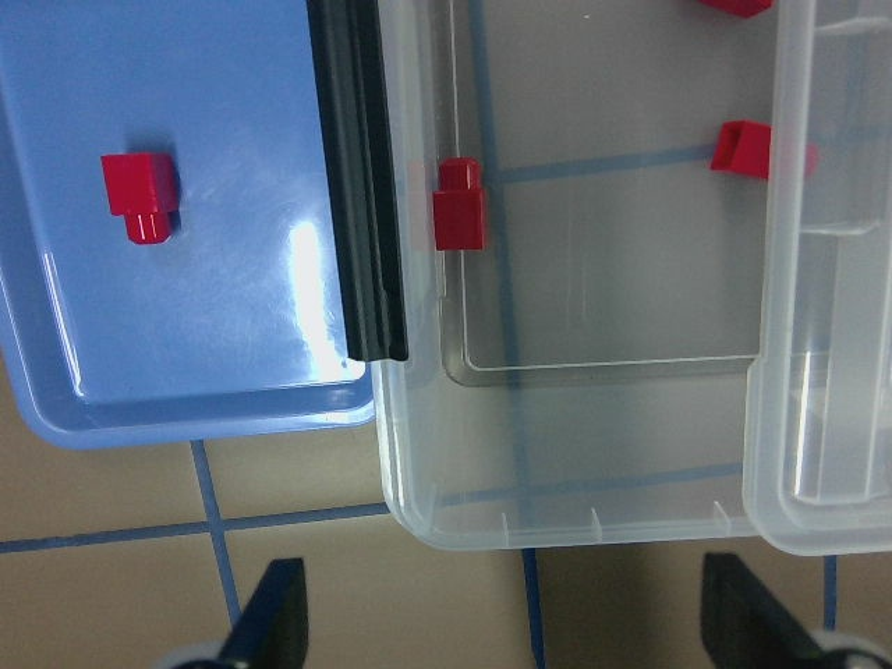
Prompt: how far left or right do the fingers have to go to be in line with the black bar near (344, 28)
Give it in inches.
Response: 2.1 in left

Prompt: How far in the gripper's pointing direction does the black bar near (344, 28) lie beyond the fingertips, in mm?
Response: 102 mm

